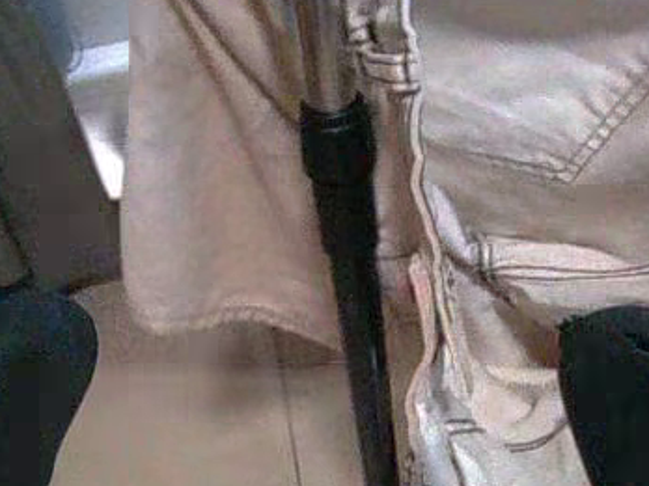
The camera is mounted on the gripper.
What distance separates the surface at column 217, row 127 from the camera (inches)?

about 15.2 inches

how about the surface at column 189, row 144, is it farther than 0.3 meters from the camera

yes

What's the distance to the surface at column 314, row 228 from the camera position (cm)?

about 39.1 centimeters

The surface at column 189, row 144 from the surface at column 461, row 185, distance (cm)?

about 14.2 centimeters

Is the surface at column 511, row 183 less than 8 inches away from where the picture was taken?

no

